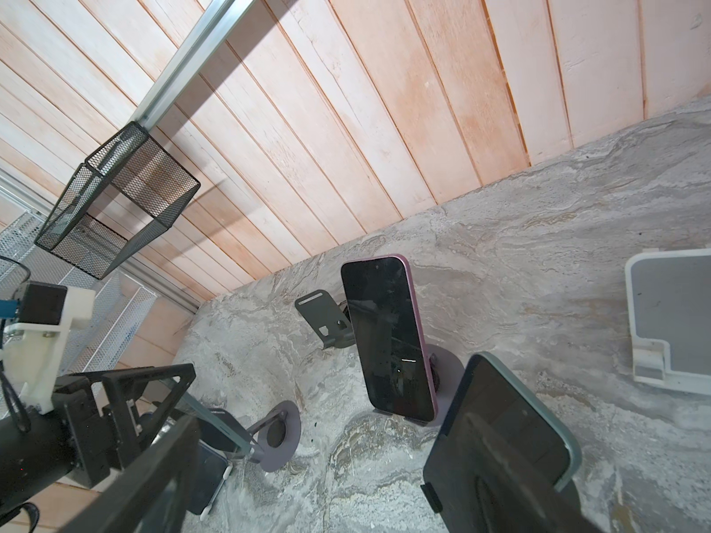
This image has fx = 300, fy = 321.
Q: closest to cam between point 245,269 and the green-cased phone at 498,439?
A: Going with the green-cased phone at 498,439.
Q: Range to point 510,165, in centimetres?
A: 46.0 centimetres from the camera.
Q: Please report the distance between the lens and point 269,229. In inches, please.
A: Estimated at 24.8 inches.
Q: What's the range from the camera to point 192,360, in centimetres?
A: About 69.5 centimetres.
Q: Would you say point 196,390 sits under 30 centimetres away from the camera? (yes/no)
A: No.
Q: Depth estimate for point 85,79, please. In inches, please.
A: Approximately 17.3 inches.
